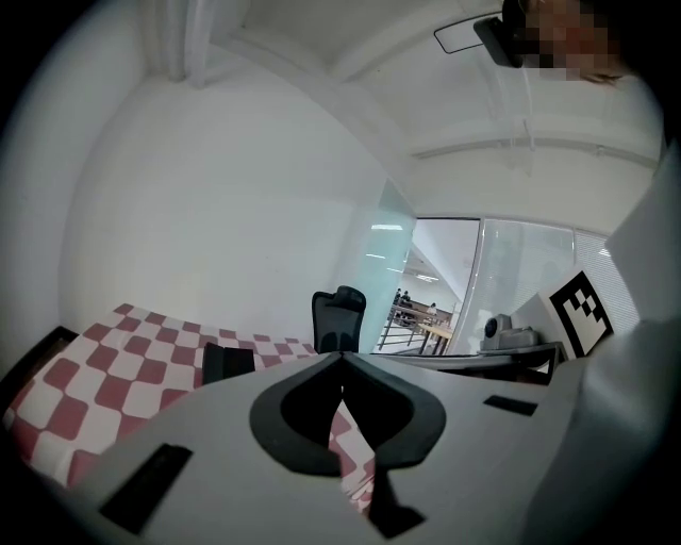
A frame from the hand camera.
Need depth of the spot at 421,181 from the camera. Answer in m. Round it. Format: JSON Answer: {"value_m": 2.2}
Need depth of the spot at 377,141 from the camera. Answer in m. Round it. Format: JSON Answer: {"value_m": 1.7}
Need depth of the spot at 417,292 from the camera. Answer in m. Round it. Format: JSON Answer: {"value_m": 3.3}
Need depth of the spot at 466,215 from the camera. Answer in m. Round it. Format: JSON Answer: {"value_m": 1.7}
